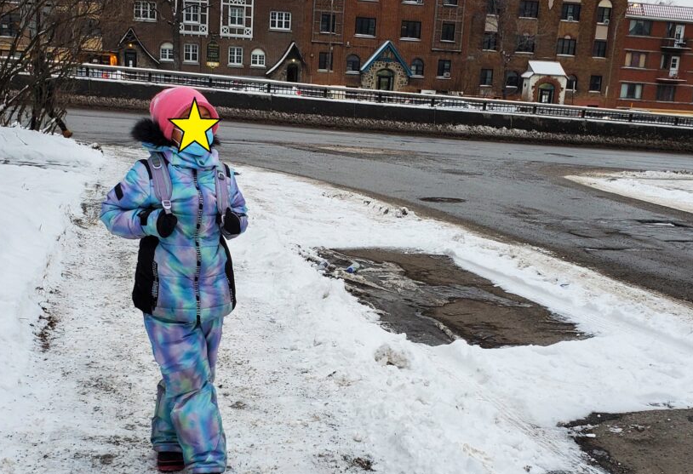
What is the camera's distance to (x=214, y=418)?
3.29m

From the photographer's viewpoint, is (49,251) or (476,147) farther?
(476,147)

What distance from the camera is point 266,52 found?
54.6 m

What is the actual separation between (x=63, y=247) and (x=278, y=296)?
221 cm

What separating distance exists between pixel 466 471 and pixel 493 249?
5.52 meters

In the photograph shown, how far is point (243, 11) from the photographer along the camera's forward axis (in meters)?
53.9

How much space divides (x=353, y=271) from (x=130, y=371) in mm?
3298

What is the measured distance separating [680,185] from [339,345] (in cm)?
1499

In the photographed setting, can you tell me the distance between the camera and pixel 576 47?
59676 mm

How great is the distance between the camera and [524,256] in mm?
8536

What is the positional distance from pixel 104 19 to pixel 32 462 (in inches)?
439

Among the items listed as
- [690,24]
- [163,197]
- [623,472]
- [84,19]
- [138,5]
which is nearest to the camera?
[163,197]

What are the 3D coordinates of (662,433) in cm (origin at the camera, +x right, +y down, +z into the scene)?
(192, 119, 424)

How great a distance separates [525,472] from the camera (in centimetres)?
360

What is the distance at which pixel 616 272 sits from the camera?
8223mm

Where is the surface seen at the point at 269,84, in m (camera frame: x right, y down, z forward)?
(-3.37, -6.66, 29.90)

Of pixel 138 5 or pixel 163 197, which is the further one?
pixel 138 5

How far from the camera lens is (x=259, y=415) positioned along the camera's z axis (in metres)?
4.00

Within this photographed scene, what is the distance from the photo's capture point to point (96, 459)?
3360 mm

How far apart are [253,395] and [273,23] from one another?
5363 centimetres

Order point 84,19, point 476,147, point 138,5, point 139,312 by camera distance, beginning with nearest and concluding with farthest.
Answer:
point 139,312 < point 84,19 < point 476,147 < point 138,5

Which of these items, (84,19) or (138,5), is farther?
(138,5)

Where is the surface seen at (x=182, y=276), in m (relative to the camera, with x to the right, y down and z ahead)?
(-0.76, 0.19, 3.18)
